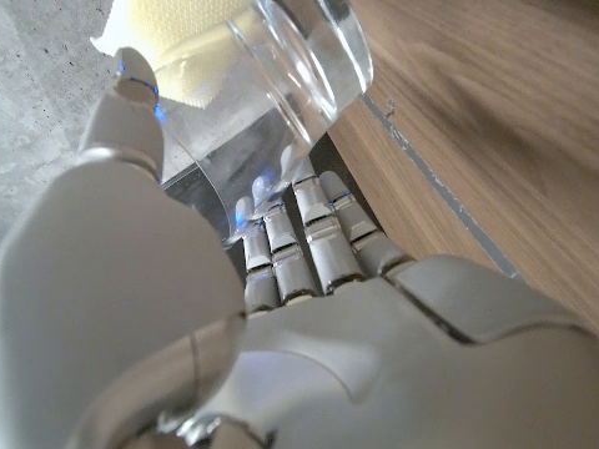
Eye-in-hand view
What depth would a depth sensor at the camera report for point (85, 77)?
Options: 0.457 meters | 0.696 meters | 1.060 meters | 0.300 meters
0.696 meters

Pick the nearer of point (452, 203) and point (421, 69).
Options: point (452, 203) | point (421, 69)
point (421, 69)

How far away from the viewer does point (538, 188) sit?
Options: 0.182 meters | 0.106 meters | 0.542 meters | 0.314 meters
0.182 meters

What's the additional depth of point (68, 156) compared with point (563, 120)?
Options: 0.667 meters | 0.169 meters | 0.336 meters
0.667 meters

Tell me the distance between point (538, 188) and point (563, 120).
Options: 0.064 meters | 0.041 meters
0.041 meters

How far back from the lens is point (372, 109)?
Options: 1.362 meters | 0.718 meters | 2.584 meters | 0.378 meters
0.378 meters

